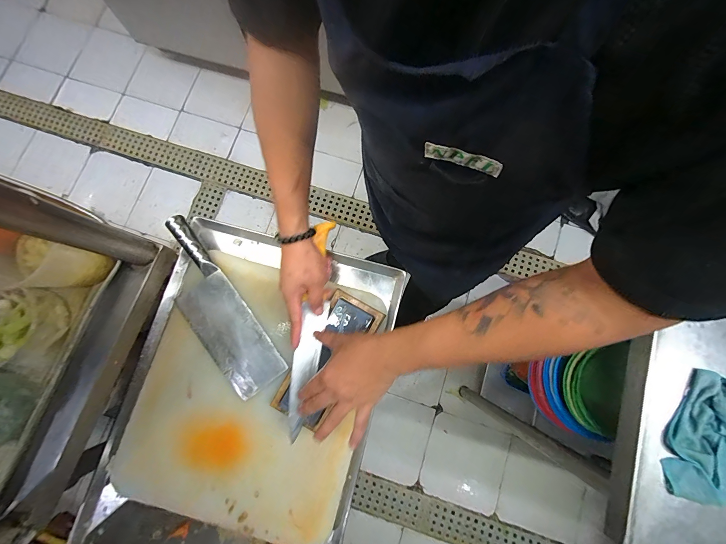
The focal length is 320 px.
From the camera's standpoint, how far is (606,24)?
0.476 ft

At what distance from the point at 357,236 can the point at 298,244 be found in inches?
37.52

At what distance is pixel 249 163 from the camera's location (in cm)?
144.6

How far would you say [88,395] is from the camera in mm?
421

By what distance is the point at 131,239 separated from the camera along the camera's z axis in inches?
16.58

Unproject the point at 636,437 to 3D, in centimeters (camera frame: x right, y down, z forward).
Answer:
(37.3, 22.6, 43.0)

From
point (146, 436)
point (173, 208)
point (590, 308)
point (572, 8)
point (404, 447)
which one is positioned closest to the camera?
point (572, 8)

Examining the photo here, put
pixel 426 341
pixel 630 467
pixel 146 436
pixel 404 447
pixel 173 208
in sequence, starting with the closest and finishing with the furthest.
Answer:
pixel 426 341
pixel 630 467
pixel 146 436
pixel 404 447
pixel 173 208

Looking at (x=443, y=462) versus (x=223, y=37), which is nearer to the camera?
(x=443, y=462)

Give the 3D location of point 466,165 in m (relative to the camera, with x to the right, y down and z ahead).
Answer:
(0.089, -0.091, 0.270)

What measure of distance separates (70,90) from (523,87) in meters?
2.142

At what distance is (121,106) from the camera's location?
4.888 feet

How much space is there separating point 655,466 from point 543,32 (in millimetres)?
557

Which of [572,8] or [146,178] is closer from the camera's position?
[572,8]

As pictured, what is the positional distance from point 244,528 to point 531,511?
3.957ft

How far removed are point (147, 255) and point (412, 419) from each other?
1128 millimetres

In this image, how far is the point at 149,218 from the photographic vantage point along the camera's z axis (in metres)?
1.372

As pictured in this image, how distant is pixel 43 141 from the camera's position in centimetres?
143.4

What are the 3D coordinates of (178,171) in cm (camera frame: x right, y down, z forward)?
(-83.2, -45.3, 142.9)

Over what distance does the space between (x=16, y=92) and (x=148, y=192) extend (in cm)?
83.7

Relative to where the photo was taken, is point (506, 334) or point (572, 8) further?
point (506, 334)

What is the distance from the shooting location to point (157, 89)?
60.05 inches

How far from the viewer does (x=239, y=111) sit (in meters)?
1.494
